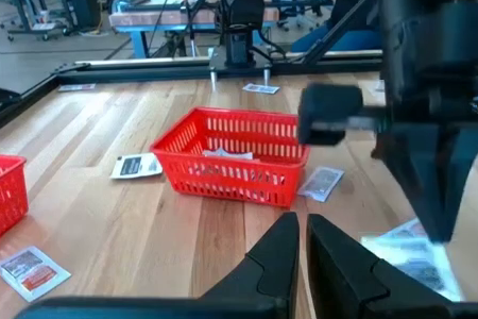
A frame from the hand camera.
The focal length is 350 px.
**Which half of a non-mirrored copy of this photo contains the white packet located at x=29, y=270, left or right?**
left

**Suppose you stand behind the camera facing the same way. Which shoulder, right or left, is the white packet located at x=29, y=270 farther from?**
right

